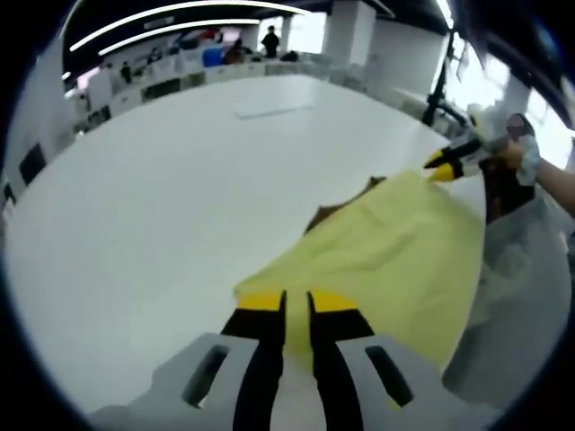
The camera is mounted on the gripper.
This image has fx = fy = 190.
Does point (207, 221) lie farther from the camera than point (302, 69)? No.
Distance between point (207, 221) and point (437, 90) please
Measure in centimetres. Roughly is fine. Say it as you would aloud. One hundred thirteen centimetres.
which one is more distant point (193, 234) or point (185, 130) Point (185, 130).
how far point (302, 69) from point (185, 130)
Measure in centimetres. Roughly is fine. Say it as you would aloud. Two hundred forty-five centimetres.
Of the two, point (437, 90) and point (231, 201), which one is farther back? Point (437, 90).
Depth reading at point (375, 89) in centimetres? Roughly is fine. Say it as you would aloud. Three hundred seventy-three centimetres.
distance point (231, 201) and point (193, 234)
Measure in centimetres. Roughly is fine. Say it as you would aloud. Six centimetres.
